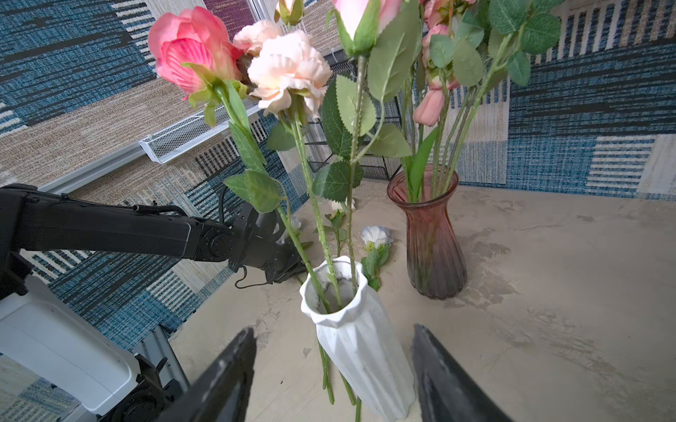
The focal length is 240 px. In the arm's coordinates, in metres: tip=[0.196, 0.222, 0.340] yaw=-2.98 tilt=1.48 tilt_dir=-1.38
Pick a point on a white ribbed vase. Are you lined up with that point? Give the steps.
White ribbed vase: at (362, 351)
Going straight down, the gripper lands: below the image
Gap right in the image ≈ -0.020 m
Gap up in the image ≈ 0.073 m
Image right, in the arm's axes = (cos(yaw), sin(yaw)) = (cos(-2.98), sin(-2.98)) = (-0.987, -0.161)
Image up, in the arm's axes = (-sin(yaw), cos(yaw)) = (0.161, -0.987)
Move = gap right × image right + gap up × image up = -0.020 × (-0.987, -0.161) + 0.073 × (0.161, -0.987) = (0.031, -0.069) m
Target = tip + move = (0.196, 0.222) + (0.031, -0.069) = (0.227, 0.153) m
Length of the move = √(0.031² + (-0.069)²) = 0.076 m
Lined up (within 0.02 m)? 0.076 ≥ 0.02, so no
